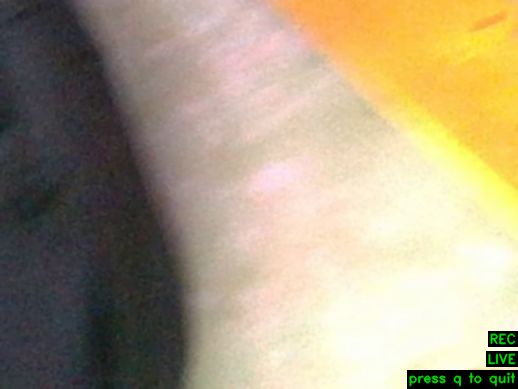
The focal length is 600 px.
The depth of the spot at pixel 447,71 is 18.7cm.
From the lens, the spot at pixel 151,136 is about 25.9cm away.
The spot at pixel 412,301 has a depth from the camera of 20.2cm.
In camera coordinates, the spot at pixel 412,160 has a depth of 20.4cm.
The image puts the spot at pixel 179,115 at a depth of 25.2cm.
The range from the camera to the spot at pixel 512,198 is 17.6cm.
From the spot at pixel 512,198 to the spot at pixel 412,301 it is 4.8cm.
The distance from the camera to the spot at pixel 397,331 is 20.4cm.
